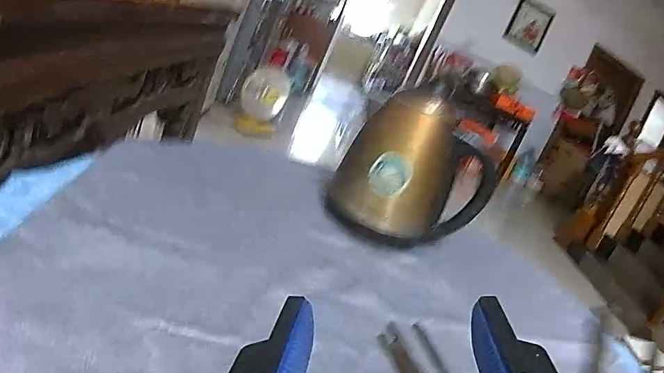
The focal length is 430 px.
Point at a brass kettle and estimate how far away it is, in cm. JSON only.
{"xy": [390, 184], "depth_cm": 55.3}
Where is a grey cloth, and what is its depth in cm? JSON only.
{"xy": [132, 287], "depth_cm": 30.1}
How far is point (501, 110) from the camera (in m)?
4.051
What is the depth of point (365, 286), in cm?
46.7
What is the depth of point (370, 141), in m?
0.570
